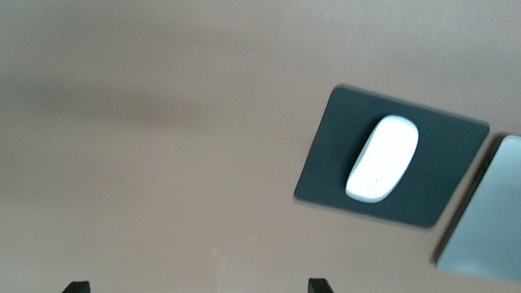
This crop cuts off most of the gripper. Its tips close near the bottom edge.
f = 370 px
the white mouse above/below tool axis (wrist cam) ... 2.9 cm up
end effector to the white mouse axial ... 27.3 cm
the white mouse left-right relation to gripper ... Right
